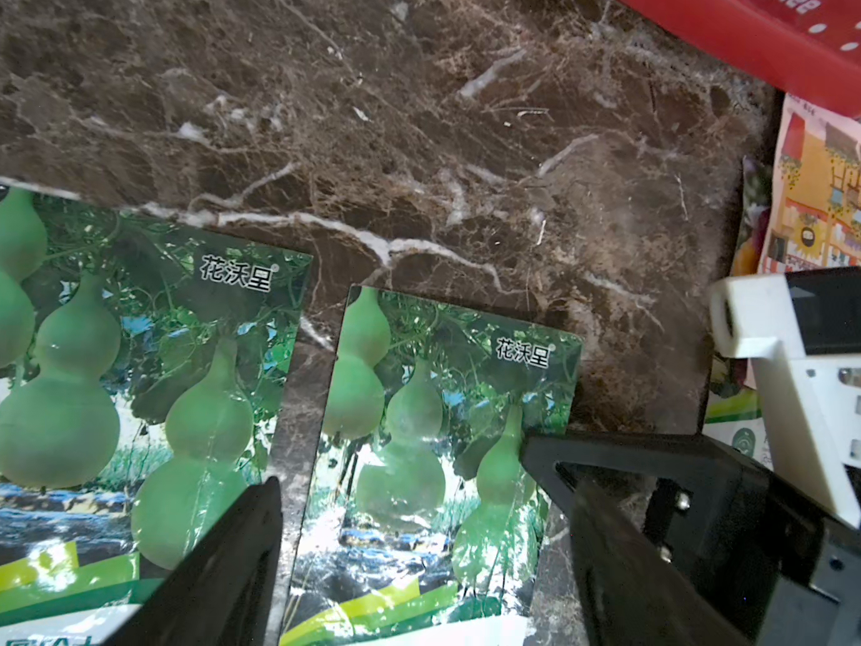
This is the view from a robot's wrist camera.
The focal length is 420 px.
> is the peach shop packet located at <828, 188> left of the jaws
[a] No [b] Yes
a
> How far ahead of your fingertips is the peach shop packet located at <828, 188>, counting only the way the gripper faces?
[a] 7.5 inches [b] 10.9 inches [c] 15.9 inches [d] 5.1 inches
a
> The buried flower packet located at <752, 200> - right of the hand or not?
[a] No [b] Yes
b
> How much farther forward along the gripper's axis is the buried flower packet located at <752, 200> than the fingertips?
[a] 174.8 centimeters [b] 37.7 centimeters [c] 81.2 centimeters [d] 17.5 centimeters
d
